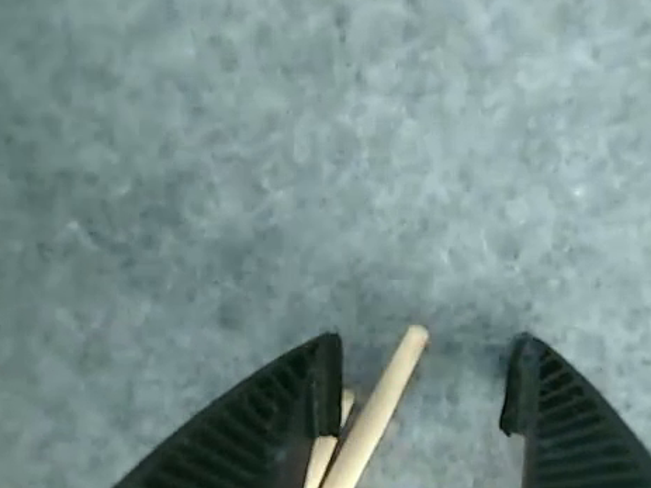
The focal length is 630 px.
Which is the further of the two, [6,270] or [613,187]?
[6,270]

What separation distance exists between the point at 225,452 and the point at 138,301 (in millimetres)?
45

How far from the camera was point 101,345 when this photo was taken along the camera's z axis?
13.3cm

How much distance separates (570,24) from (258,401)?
0.080m

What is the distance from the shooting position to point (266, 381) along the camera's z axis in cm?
10.8

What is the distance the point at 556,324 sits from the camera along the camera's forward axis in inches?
4.59

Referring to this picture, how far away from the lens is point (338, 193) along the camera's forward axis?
0.380ft

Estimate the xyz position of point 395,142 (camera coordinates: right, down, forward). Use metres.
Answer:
(0.012, -0.018, 0.111)

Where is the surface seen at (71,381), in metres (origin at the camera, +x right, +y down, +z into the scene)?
(-0.052, 0.028, 0.137)

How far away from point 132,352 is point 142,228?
0.087 feet

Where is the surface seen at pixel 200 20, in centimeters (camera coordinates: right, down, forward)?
(-2.1, -3.8, 11.1)

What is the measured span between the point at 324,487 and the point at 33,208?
3.14 inches

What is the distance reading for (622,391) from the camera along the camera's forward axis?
0.389 ft

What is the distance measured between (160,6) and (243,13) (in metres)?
0.014

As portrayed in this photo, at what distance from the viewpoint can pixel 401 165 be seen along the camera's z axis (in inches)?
4.43

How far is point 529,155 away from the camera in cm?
10.8

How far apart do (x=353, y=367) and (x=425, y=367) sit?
14 millimetres

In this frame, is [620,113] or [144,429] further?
[144,429]

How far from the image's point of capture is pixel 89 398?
138 millimetres

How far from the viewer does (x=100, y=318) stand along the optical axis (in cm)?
13.1
